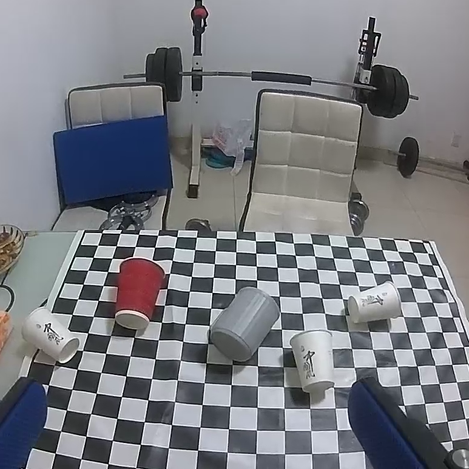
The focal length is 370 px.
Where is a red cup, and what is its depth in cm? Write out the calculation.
Position in the image: (138, 293)
Edge pixels: (128, 329), (147, 259)
Size in pixels = sqrt((147 - 128)^2 + (329 - 259)^2) = 73 px
True size: about 13.0 cm
Distance = focal length * true size / size in pixels = 370 * 13.0 / 73 = 65.9 cm
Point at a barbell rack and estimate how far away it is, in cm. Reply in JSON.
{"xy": [277, 78], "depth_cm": 182.2}
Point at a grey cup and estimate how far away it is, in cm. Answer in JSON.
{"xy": [244, 331], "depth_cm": 57.9}
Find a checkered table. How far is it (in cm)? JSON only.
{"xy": [193, 466], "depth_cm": 49.8}
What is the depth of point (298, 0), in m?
1.740
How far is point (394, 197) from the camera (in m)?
2.182
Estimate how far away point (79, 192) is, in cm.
139.5
